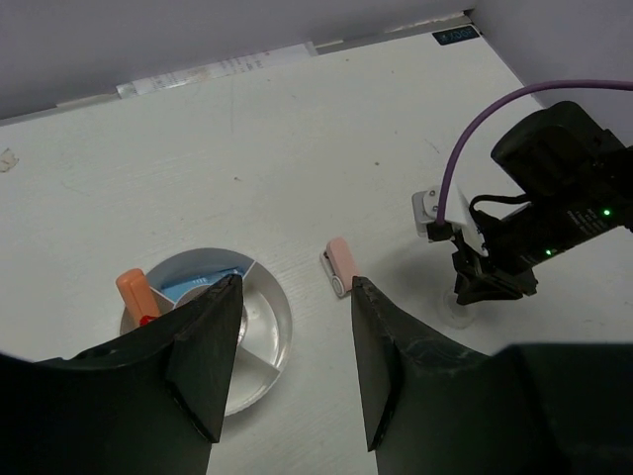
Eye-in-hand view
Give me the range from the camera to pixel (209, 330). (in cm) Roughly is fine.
It's 10 cm away.
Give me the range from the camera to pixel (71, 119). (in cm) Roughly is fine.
It's 49 cm away.
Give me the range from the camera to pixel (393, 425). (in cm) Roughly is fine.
It's 7 cm away.
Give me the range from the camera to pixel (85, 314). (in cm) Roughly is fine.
It's 40 cm away.
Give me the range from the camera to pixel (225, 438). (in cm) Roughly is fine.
It's 39 cm away.
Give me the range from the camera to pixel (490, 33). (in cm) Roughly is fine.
It's 80 cm away.
